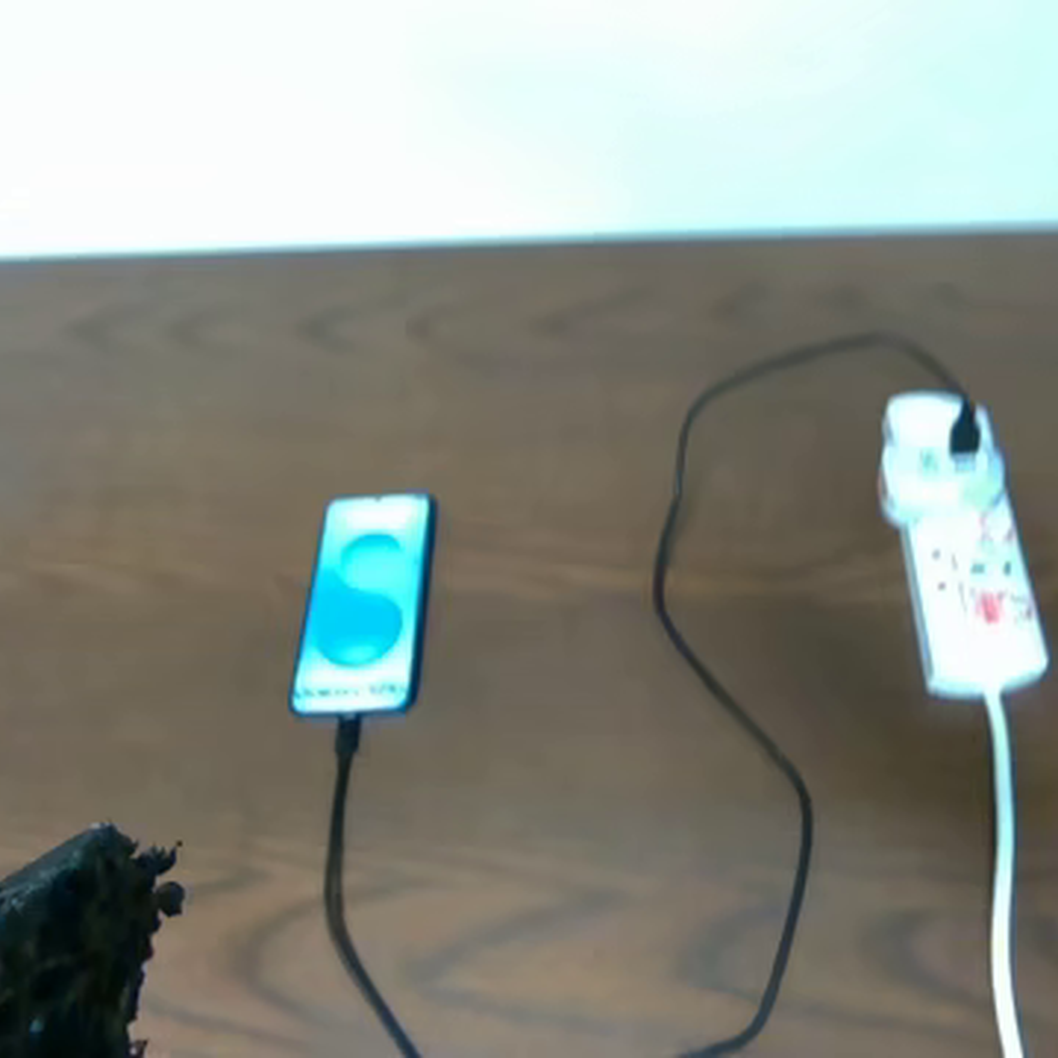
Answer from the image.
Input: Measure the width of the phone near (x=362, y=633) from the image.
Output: Just about 2.9 in.
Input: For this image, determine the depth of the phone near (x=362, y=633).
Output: Roughly 23.0 in.
